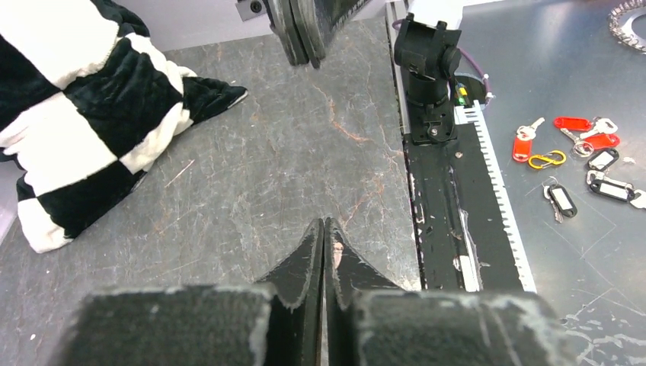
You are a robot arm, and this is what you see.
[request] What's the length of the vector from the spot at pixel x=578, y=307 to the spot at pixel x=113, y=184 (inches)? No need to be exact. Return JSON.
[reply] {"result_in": 26}
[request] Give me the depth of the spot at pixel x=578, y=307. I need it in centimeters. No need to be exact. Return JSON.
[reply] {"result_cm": 37}
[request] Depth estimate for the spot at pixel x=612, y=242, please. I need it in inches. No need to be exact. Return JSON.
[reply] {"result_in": 16}
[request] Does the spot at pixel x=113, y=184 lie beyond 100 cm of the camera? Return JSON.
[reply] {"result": false}
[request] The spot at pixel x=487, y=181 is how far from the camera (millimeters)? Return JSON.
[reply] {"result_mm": 469}
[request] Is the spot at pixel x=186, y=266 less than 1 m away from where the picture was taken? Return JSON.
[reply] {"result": true}
